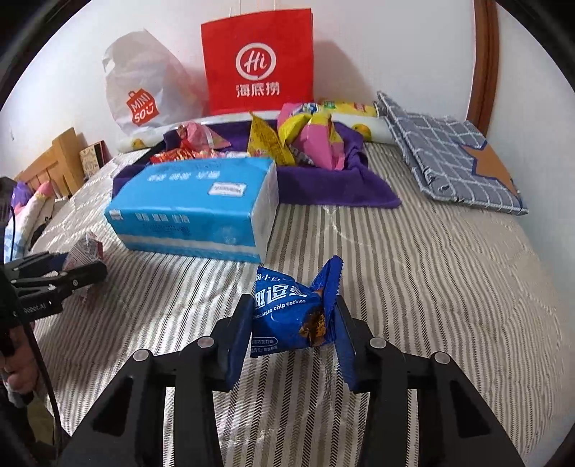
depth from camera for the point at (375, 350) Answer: 70 millimetres
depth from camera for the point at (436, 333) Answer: 129 millimetres
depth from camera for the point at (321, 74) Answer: 421 millimetres
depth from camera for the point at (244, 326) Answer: 90 millimetres
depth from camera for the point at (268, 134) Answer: 220 millimetres
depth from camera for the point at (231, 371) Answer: 65 millimetres
